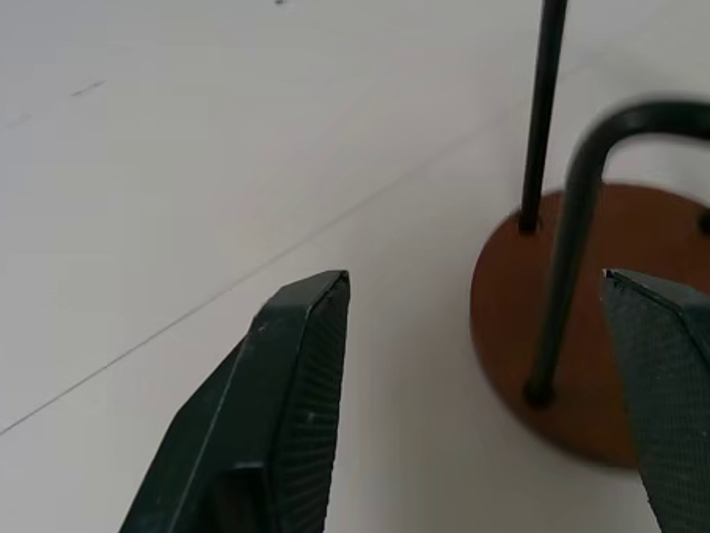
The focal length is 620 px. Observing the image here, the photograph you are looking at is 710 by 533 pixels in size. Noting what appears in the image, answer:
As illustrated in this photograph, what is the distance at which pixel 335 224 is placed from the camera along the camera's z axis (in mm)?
251

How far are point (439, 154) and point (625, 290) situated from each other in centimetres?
17.8

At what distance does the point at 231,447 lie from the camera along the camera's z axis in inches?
2.46

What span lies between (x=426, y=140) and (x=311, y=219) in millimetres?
62

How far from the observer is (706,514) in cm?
6.7

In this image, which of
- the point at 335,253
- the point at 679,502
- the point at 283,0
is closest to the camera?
the point at 679,502

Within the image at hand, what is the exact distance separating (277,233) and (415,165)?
0.211 feet

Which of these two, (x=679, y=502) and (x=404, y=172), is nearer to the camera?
(x=679, y=502)

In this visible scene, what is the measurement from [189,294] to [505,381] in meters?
0.124

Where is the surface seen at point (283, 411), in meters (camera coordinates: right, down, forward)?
(-0.007, 0.015, 0.066)

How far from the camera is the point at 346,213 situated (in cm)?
25.3

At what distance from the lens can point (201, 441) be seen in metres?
0.065

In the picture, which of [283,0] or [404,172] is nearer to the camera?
[404,172]

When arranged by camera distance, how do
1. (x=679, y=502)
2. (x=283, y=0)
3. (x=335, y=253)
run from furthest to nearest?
(x=283, y=0), (x=335, y=253), (x=679, y=502)

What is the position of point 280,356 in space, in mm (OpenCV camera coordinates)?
(-8, 10, 72)

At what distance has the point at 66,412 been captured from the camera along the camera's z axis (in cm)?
22.4

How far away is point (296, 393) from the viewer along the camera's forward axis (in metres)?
0.069

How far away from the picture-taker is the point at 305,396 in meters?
0.073

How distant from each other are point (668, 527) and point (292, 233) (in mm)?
193

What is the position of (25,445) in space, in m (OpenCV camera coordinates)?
(-0.111, 0.060, 0.220)

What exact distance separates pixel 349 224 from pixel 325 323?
167 millimetres

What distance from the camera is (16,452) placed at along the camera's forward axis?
0.219 metres
